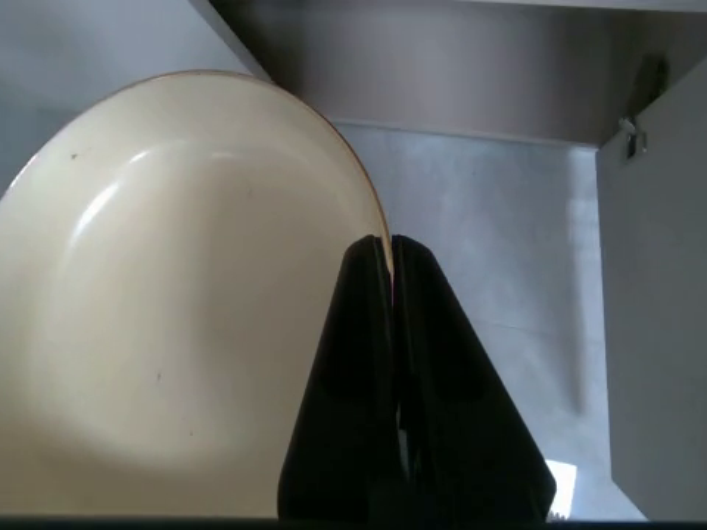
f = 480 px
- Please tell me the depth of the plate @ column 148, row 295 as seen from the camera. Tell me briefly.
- 15.9 centimeters, roughly.
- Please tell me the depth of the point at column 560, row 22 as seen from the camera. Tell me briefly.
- 57.3 centimeters, roughly.
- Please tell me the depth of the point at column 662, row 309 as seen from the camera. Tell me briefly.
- 41.2 centimeters, roughly.
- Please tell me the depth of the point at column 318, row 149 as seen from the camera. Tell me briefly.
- 14.4 centimeters, roughly.
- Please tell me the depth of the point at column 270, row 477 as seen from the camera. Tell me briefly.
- 13.9 centimeters, roughly.
